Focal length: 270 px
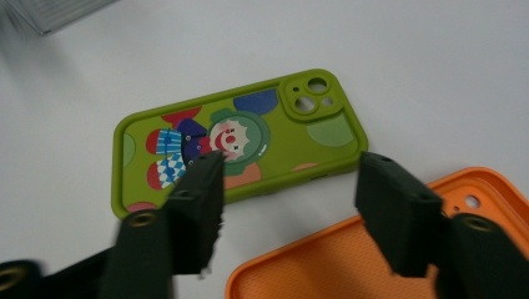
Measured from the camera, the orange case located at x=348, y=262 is 13.6 cm away.
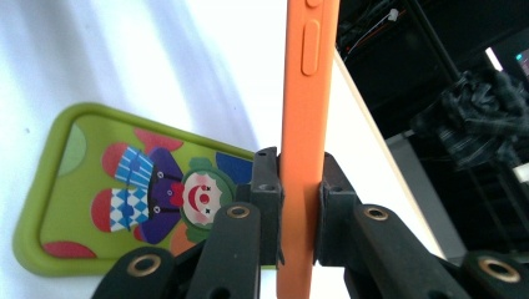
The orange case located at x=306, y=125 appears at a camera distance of 7.5 cm.
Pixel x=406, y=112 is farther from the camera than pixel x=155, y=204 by 124.6 cm.
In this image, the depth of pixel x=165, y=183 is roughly 13.7 cm.
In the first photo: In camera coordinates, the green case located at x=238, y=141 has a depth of 16.5 cm.
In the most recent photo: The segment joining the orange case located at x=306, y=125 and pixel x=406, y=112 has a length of 149.2 cm.
